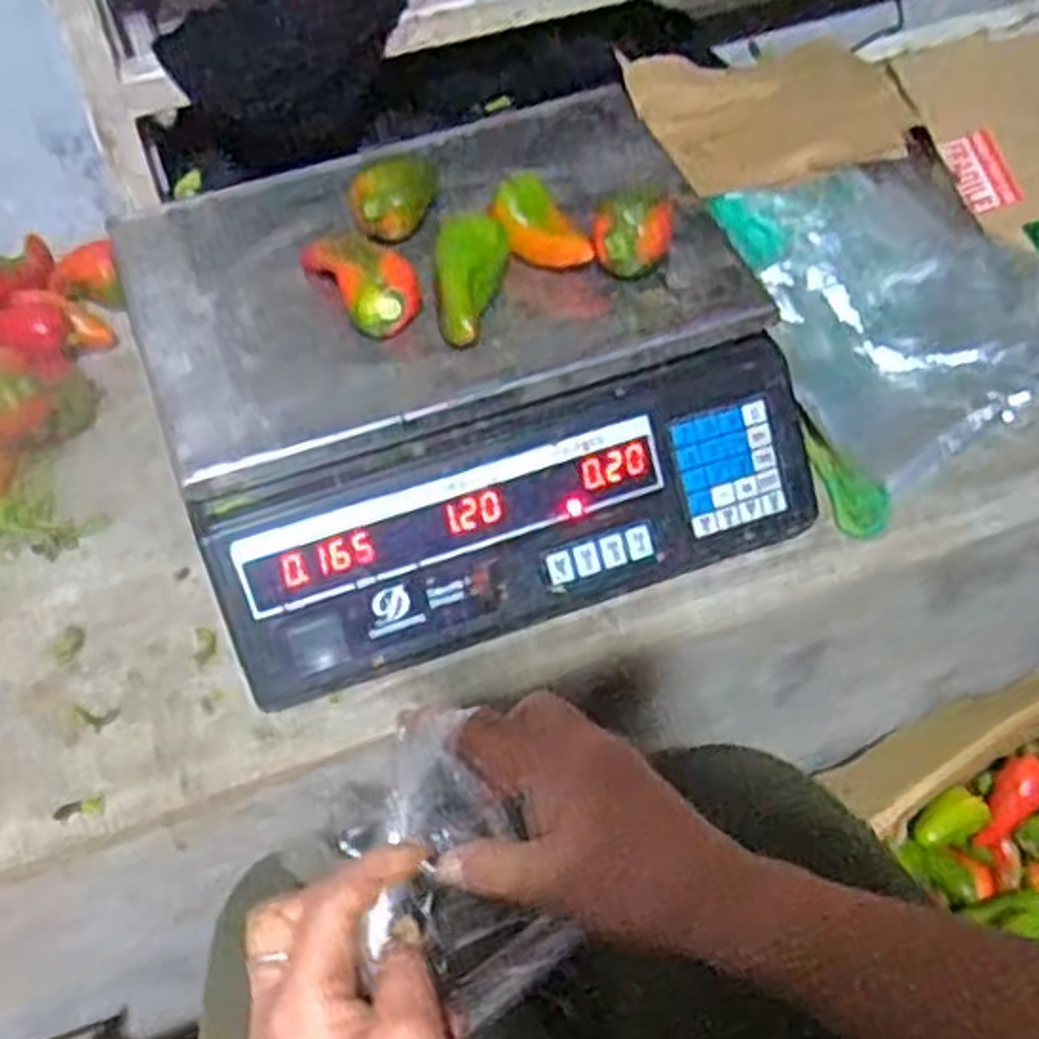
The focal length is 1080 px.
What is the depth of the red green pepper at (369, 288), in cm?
59.1
